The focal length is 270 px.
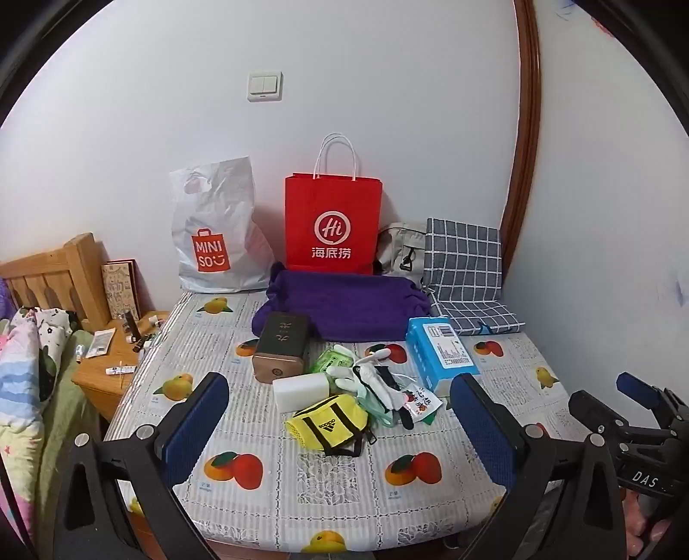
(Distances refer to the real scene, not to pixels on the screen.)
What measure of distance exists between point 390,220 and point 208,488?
766 millimetres

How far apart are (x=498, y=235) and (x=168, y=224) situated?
0.990 m

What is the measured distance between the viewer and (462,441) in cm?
34.1

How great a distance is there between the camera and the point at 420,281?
696mm

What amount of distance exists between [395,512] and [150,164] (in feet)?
3.187

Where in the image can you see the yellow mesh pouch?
(329, 424)

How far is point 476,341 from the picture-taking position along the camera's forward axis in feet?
1.805

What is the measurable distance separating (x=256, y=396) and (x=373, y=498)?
0.788 ft

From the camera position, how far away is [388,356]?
500 millimetres

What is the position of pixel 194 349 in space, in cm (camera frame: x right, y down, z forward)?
(-28.5, 9.8, 45.8)

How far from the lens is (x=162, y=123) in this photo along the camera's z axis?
0.503m

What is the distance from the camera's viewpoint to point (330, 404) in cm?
37.0

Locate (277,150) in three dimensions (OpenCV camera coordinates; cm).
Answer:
(-16.5, -39.6, 60.9)

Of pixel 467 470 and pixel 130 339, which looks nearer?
pixel 467 470

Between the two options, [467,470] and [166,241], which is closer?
[467,470]

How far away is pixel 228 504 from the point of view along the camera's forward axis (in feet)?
0.776

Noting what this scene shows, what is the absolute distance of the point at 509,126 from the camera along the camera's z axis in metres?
0.593

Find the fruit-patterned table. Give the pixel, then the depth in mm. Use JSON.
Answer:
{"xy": [327, 478], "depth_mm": 290}

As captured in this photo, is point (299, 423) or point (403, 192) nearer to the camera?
point (299, 423)
